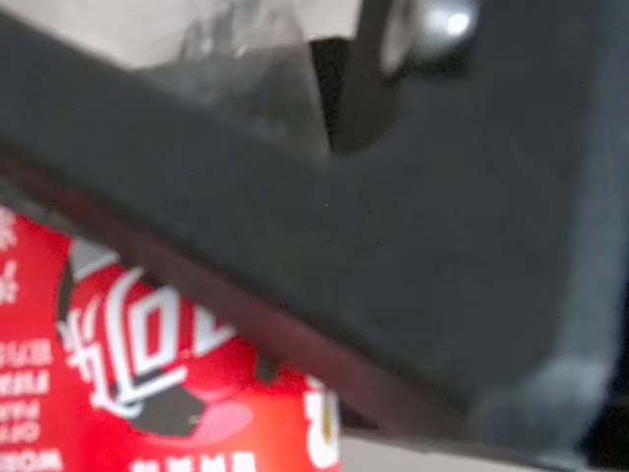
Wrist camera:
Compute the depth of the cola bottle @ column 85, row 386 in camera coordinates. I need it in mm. 58 mm
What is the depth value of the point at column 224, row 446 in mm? 62 mm
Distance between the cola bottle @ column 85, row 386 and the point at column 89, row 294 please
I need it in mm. 8 mm
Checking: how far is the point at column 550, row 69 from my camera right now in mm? 51 mm
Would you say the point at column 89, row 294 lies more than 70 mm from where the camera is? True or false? false
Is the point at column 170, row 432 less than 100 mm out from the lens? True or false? true
